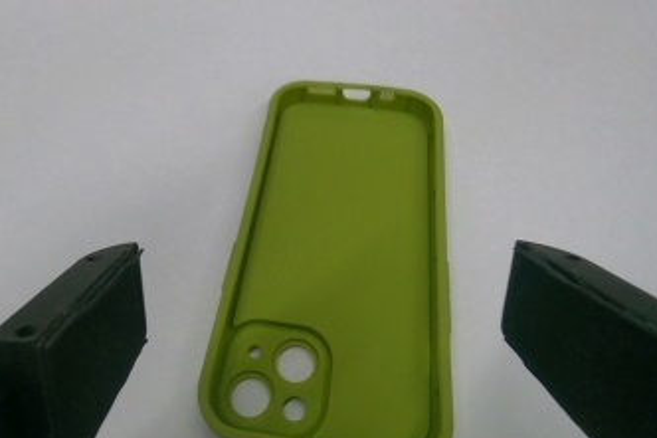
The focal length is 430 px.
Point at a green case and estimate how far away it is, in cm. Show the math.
Location: (337, 290)
Endpoints: (235, 251), (447, 289)
Apparent span = √((447 - 235)² + (289 - 251)²) = 215 px
Physical span ≈ 7.8 cm
Depth = focal length × physical span / apparent span = 430 × 7.8 / 215 = 15.6 cm
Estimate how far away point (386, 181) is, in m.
0.182
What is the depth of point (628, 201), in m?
0.176
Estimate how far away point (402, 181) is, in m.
0.182
